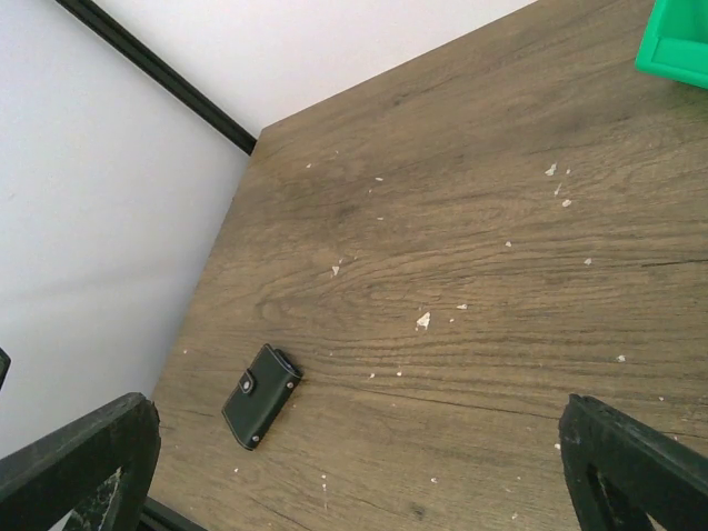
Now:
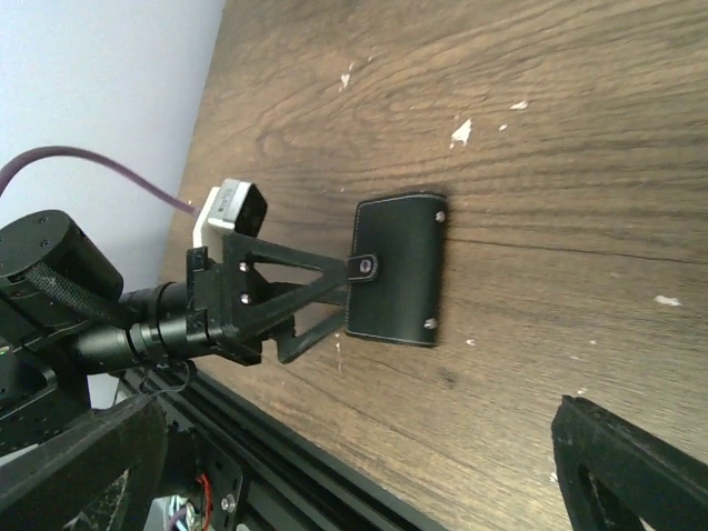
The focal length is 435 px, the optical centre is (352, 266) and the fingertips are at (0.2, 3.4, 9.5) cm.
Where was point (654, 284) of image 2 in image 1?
[553, 436]
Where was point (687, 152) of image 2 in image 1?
[562, 349]
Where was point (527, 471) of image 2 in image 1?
out of view
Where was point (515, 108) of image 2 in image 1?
[459, 308]
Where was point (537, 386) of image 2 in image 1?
[483, 514]
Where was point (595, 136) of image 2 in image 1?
[510, 332]
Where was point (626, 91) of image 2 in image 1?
[525, 306]
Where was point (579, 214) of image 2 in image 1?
[504, 385]
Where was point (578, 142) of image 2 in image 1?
[500, 336]
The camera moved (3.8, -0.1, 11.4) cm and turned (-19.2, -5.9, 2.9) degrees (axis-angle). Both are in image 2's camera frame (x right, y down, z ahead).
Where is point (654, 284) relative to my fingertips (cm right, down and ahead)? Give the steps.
Same point in image 1: (553, 436)
Lens distortion: small
Without the rotation = (553, 436) rotated by (19.2, 5.9, -2.9) degrees = (599, 276)
Parallax in x = 599 − 654 = -55 px
Pixels from centre = 599 − 352 = 247 px
Depth = (focal length × move right − pixels from centre × move ahead) ÷ parallax = (435 × 3.8 − 247 × 11.4) ÷ (-55) = (1653 − 2815.8) ÷ (-55) = -1162.8 ÷ (-55) = 21.1 cm
Right of the camera ≈ 14.9 cm
Down from the camera ≈ 0.9 cm
Offset = (right, down, depth) − fingertips = (14.9, 0.9, 21.1) − (0.2, 3.4, 9.5) = (14.7, -2.5, 11.6) cm
Would closing now pinch that exact spot? no
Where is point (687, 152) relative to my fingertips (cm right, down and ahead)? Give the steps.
Same point in image 1: (562, 349)
Lens distortion: small
Without the rotation = (562, 349) rotated by (19.2, 5.9, -2.9) degrees = (620, 190)
Parallax in x = 620 − 687 = -67 px
Pixels from centre = 620 − 352 = 268 px
Depth = (focal length × move right − pixels from centre × move ahead) ÷ parallax = (435 × 3.8 − 268 × 11.4) ÷ (-67) = (1653 − 3055.2) ÷ (-67) = -1402.2 ÷ (-67) = 20.9 cm
Right of the camera ≈ 16.3 cm
Down from the camera ≈ -5.6 cm
Offset = (right, down, depth) − fingertips = (16.3, -5.6, 20.9) − (0.2, 3.4, 9.5) = (16.1, -9.0, 11.4) cm
Would closing now pinch that exact spot? no
